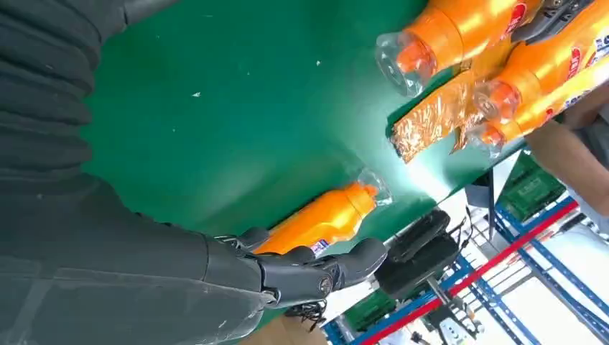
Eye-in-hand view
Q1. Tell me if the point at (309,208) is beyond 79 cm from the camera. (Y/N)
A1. N

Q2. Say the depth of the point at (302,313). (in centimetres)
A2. 79.4 cm

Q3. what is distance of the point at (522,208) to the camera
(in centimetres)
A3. 194.0 cm

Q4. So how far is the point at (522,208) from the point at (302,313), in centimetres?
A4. 179.8 cm

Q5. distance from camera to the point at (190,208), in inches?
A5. 13.3 in

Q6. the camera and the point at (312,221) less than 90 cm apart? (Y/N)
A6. Y

